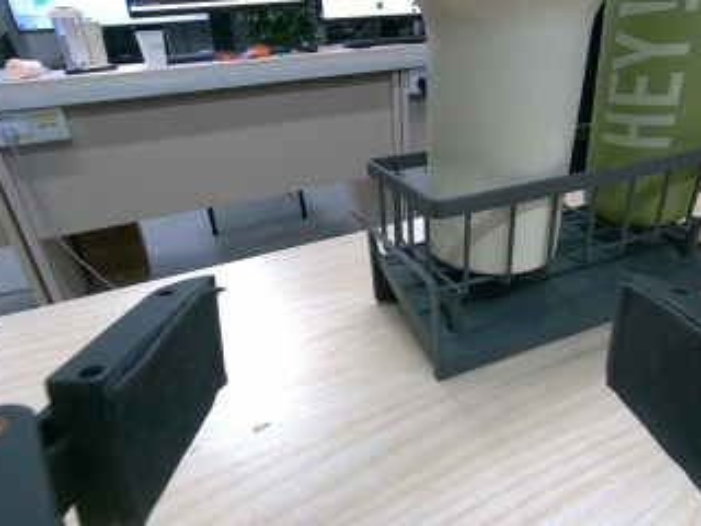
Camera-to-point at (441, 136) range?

around 245 millimetres

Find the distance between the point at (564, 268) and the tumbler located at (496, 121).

around 129 millimetres

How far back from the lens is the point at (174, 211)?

around 1473 millimetres

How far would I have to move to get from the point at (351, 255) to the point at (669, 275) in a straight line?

around 241 millimetres

